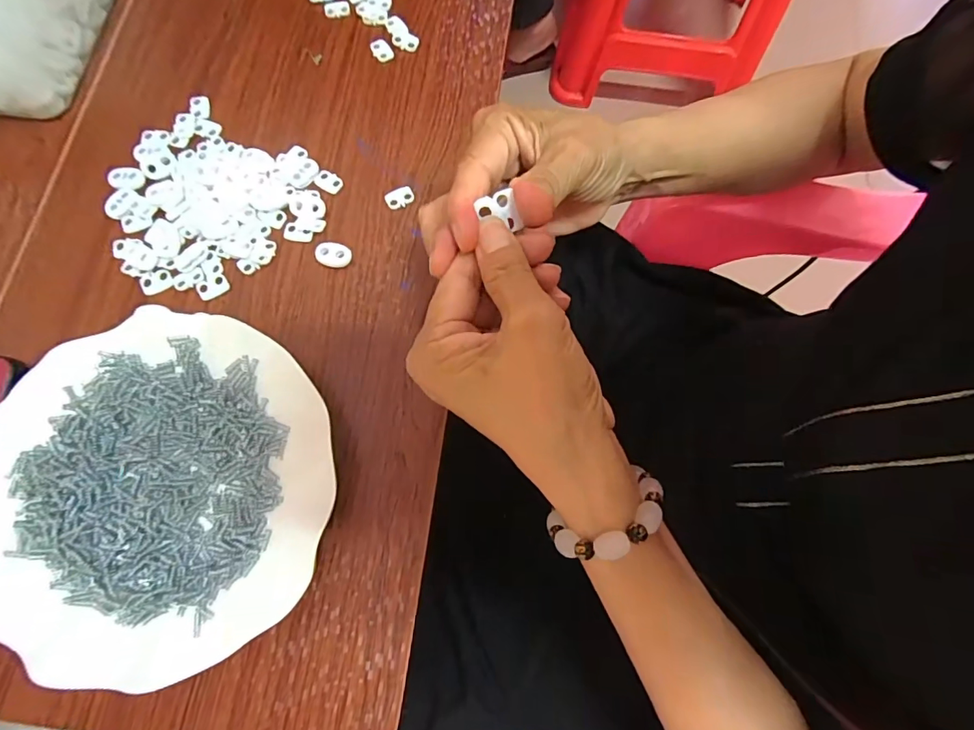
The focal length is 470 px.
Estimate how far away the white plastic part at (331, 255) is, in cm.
30.7
